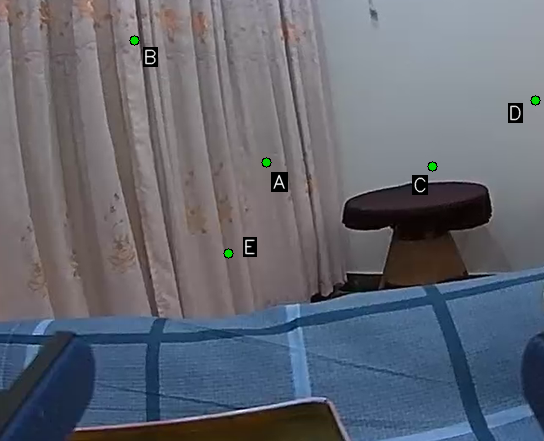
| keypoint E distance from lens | 1.95 m |
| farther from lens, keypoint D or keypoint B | Keypoint D |
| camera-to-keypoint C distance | 2.47 m |
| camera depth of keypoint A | 2.20 m |
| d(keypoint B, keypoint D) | 1.76 m |
